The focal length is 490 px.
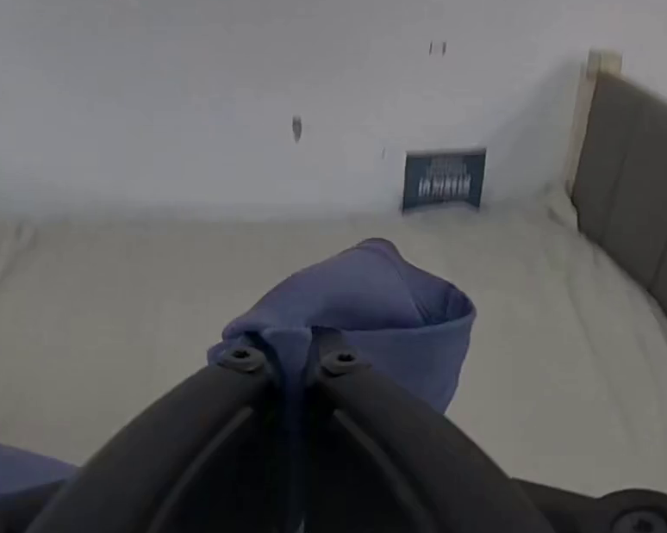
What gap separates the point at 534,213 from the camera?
98.9 cm

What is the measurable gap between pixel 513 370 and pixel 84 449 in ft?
1.791

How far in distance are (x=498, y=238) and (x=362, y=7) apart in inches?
20.08

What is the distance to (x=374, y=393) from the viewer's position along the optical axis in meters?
0.090

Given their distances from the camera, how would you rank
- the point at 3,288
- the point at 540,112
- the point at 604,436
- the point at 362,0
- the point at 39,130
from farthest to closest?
1. the point at 540,112
2. the point at 39,130
3. the point at 362,0
4. the point at 3,288
5. the point at 604,436

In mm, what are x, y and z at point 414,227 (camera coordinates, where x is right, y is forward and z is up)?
(162, 969, 73)

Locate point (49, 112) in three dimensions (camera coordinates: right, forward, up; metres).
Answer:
(-0.577, 0.844, 0.285)

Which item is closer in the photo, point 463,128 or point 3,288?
point 3,288

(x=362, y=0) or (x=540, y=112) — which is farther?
(x=540, y=112)

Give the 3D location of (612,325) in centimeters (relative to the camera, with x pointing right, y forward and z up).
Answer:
(41.9, 68.2, -11.3)

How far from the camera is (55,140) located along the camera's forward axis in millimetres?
878

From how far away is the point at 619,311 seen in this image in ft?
2.306

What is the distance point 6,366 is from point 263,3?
73.6 cm

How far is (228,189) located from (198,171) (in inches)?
2.83

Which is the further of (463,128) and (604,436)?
(463,128)

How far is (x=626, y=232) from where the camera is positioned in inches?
30.28

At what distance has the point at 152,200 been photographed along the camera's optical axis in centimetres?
97.6

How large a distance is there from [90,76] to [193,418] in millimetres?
935

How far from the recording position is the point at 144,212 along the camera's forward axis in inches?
39.01

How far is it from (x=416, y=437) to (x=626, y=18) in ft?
3.730

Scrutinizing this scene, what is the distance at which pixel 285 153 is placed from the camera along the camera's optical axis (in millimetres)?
949

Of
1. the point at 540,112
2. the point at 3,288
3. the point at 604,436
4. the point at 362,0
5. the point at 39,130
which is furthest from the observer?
the point at 540,112

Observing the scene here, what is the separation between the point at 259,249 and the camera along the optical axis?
89.3 cm
